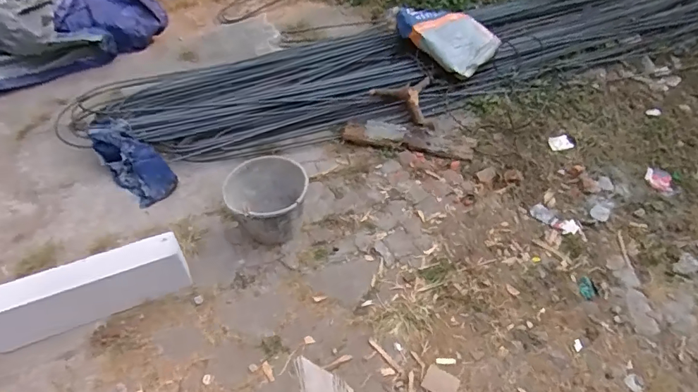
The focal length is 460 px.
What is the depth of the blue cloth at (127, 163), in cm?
176.7
